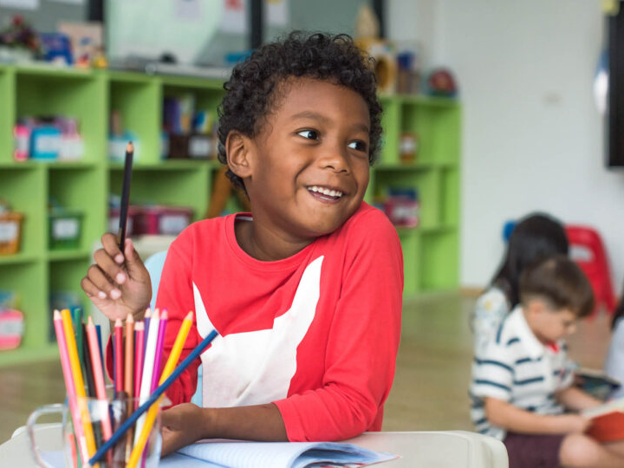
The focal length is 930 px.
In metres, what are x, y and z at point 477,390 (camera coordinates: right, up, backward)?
(0.34, -0.33, -1.93)

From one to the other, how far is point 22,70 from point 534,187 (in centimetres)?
307

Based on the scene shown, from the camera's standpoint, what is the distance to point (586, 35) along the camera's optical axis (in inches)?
204

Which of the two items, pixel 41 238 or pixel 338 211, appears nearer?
pixel 338 211

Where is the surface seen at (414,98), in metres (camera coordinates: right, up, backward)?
(0.59, 0.78, -5.31)

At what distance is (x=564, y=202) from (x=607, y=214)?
26cm

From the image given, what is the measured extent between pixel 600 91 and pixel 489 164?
83 cm

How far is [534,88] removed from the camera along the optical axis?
17.7 feet

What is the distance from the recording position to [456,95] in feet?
18.7

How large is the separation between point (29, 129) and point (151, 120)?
539 millimetres

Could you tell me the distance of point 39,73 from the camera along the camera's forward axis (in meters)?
3.62

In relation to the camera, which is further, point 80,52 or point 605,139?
point 605,139

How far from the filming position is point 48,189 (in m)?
4.02

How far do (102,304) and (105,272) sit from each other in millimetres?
32

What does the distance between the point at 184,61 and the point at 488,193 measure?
2110 mm

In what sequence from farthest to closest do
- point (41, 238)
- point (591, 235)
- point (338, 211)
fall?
point (591, 235) > point (41, 238) > point (338, 211)

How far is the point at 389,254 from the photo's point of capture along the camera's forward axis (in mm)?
955

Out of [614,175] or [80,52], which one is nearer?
[80,52]

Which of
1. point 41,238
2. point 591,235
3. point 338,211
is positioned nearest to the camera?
point 338,211

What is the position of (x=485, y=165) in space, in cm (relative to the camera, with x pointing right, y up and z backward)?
(106, 41, -563)

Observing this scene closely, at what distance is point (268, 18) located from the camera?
493 cm

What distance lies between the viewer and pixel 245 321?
3.22 feet

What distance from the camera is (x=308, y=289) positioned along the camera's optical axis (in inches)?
38.2
